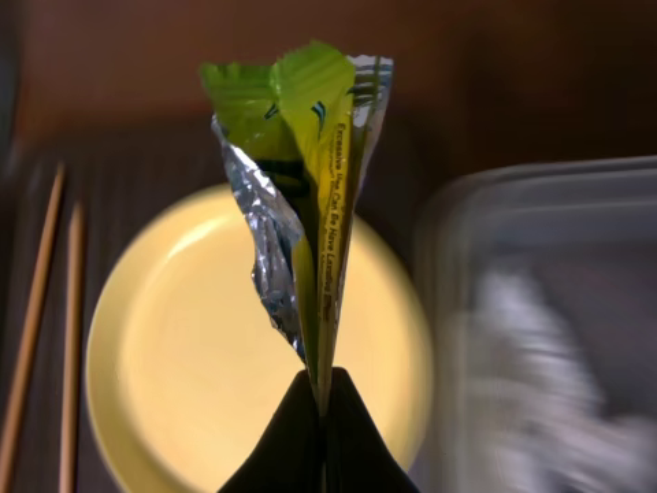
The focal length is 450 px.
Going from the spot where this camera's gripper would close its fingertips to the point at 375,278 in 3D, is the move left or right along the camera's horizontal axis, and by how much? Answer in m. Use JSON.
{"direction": "right", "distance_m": 0.027}

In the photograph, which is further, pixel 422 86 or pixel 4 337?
pixel 4 337

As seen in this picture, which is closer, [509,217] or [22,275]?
[509,217]

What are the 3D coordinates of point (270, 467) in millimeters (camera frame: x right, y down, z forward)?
(-8, 29, 57)

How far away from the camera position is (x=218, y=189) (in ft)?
0.794

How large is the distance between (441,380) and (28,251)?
261 millimetres

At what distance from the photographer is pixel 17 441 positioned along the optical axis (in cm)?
26.2

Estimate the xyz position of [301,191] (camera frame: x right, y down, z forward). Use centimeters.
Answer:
(-0.5, -1.0, 7.9)

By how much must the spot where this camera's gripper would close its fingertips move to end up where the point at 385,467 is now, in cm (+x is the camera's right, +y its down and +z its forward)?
(1.0, -0.5, -3.7)

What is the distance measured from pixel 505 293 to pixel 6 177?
0.312 metres

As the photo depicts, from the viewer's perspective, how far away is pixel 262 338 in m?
0.238

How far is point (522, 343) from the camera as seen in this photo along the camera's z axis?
205 millimetres

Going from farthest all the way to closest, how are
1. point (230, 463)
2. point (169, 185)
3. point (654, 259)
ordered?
point (169, 185), point (230, 463), point (654, 259)

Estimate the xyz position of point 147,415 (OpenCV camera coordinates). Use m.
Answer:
(-0.102, 0.095, 0.246)

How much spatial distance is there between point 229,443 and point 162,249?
0.112m

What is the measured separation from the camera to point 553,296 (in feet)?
0.679

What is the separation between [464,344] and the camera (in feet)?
0.695

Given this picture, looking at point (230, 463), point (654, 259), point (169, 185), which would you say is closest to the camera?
point (654, 259)

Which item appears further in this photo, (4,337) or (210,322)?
(4,337)

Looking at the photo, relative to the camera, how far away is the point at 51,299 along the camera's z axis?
0.882ft

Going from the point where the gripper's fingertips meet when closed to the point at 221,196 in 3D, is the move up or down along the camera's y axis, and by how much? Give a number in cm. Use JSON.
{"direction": "up", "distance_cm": 6.2}

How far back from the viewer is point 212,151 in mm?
257

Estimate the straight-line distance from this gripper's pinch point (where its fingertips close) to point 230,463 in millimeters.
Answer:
168

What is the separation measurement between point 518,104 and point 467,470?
179mm

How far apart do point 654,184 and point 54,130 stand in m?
0.340

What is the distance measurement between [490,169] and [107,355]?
0.230 metres

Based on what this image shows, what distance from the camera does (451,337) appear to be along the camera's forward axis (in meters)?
0.214
